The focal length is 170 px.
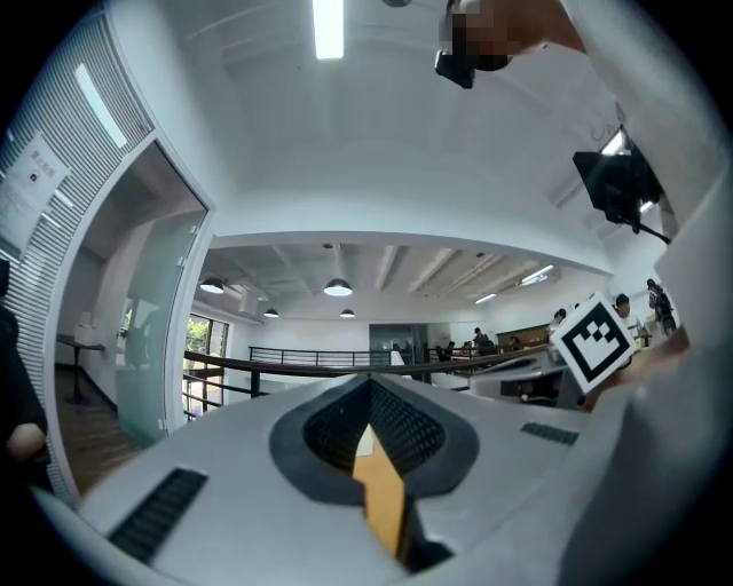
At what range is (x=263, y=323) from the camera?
6.03m

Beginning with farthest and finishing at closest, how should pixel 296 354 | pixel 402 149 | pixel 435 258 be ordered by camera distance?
1. pixel 296 354
2. pixel 435 258
3. pixel 402 149

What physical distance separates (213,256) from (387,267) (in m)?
4.56

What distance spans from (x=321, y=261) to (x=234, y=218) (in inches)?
118.08

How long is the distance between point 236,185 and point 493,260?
5638mm

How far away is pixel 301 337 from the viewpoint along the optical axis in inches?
238.98

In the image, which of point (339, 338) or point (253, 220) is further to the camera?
point (339, 338)

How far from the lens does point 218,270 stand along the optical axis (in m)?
3.80

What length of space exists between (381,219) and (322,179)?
0.82m

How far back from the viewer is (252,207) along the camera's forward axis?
1.44 meters

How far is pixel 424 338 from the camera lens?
645.9cm

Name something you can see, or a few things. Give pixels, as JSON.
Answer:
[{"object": "thin orange strip", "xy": [380, 492]}]

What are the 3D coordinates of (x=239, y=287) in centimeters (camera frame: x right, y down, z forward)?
(-303.1, -8.0, 362.6)

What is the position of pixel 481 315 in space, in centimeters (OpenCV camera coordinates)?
(502.1, 105.6, 671.4)

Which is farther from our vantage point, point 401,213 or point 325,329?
point 325,329

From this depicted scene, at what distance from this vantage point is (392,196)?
5.114ft

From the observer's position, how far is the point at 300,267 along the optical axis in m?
4.58

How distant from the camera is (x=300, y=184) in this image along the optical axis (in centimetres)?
156.8
